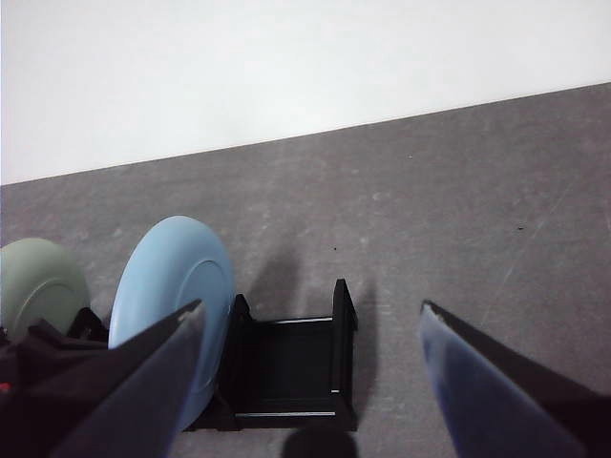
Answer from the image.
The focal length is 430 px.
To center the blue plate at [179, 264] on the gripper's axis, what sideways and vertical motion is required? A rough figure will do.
left by 0.10 m, down by 0.07 m
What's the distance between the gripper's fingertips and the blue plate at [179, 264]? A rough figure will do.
approx 0.21 m
